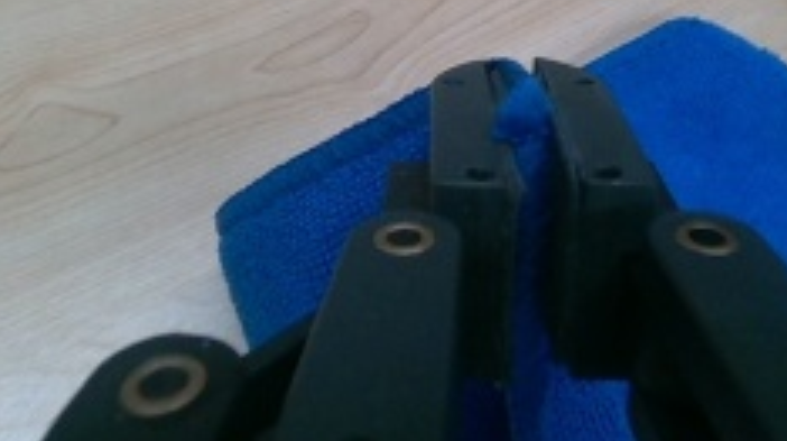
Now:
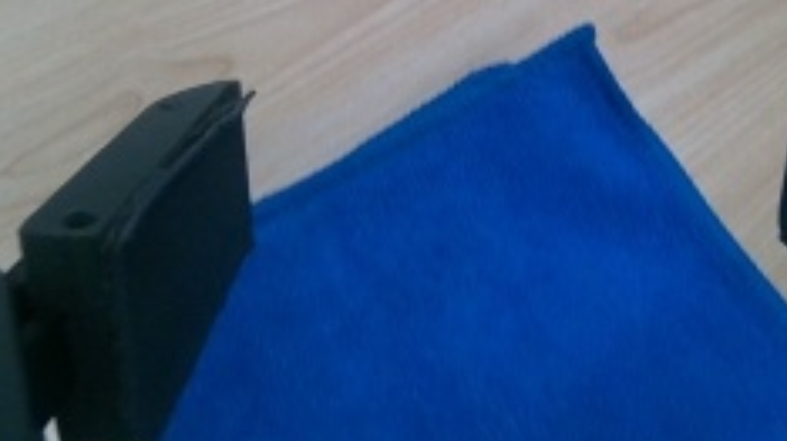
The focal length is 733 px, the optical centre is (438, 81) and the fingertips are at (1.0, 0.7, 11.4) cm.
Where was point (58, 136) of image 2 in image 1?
[302, 41]
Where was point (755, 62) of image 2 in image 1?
out of view
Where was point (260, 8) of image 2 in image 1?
out of view
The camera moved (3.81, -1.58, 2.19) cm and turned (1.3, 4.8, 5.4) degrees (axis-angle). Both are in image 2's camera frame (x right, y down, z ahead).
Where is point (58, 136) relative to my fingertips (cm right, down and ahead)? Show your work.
Same point in image 1: (302, 41)
Lens distortion: small
With the camera's turn undone = (302, 41) rotated by (-1.3, -4.8, -5.4) degrees = (235, 73)
Shift in x = 235 - 58 = 177 px
Pixels from centre = 235 - 438 = -203 px
Depth = (focal length * move right - pixels from centre * move ahead) / shift = (733 * 3.81 - (-203) * 2.19) / 177 = (2792.73 - (-444.57)) / 177 = 3237.3 / 177 = 18.3 cm
Right of the camera = (x - centre x) * depth / focal length = (58 - 438) * 18.3 / 733 = -9.5 cm
Down from the camera = (y - centre y) * depth / focal length = (136 - 81) * 18.3 / 733 = 1.4 cm
From the fingertips = (right, down, depth) - fingertips = (-9.5, 1.4, 18.3) - (1.0, 0.7, 11.4) = (-10.5, 0.7, 6.9) cm
Is that point where the fingertips would close? no
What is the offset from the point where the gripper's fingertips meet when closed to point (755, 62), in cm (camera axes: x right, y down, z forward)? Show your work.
Same point in image 1: out of view, so can't triangulate
Depth by eye ≈ 24.1 cm
Right of the camera = (x - centre x) * depth / focal length = (755 - 438) * 24.1 / 733 = 10.4 cm
Down from the camera = (y - centre y) * depth / focal length = (62 - 81) * 24.1 / 733 = -0.6 cm
From the fingertips = (right, down, depth) - fingertips = (10.4, -0.6, 24.1) - (1.0, 0.7, 11.4) = (9.4, -1.3, 12.7) cm
Is that point where the fingertips would close? no
